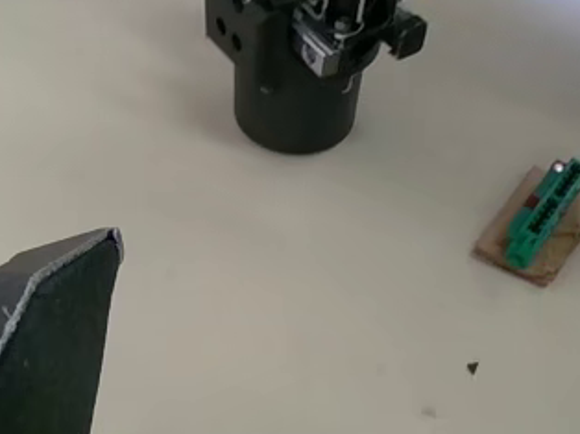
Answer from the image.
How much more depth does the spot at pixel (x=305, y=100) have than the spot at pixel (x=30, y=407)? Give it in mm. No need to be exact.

roughly 179 millimeters

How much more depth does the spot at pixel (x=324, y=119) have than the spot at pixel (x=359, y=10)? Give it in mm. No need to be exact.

roughly 38 millimeters

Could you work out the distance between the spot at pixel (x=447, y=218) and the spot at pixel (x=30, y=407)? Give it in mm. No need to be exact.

roughly 195 millimeters

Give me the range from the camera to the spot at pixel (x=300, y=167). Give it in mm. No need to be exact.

roughly 263 millimeters

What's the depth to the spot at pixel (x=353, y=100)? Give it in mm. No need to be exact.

roughly 261 millimeters

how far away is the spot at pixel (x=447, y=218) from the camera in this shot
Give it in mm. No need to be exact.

roughly 248 millimeters

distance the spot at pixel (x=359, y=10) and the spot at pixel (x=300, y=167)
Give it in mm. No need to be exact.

roughly 65 millimeters

